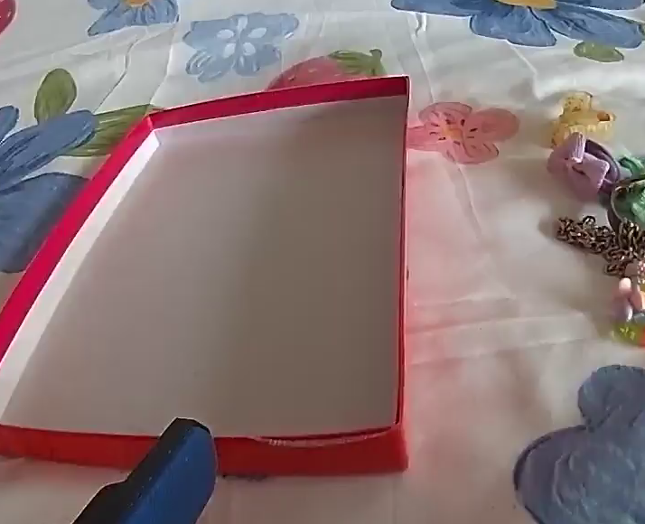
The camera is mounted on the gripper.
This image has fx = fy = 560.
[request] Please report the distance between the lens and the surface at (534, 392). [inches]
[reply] 7.8
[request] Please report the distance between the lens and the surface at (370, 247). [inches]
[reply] 11.2
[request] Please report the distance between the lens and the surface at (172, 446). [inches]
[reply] 4.0
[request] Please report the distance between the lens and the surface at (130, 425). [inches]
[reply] 9.1
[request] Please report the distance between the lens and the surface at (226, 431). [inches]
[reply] 8.6
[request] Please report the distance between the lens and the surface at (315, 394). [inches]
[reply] 8.7
